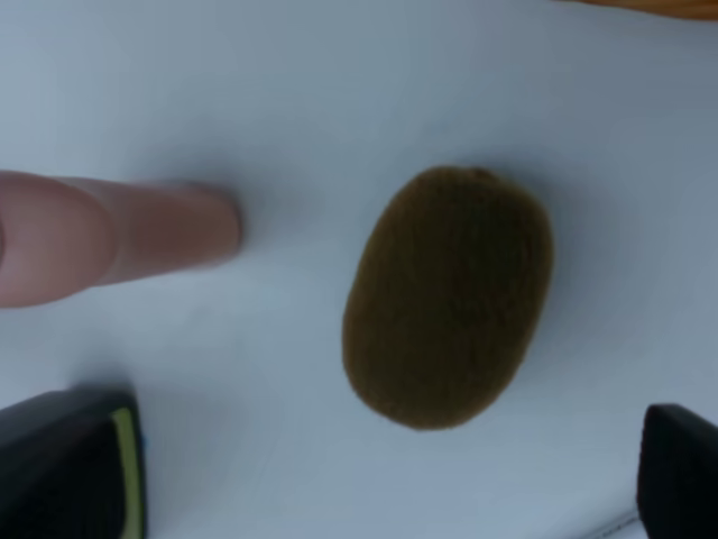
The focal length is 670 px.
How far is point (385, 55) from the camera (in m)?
0.219
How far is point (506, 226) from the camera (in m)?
0.182
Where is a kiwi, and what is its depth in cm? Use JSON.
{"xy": [449, 298], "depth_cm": 18.2}
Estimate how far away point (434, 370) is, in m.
0.185
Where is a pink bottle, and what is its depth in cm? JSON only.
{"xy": [101, 236], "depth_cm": 15.0}
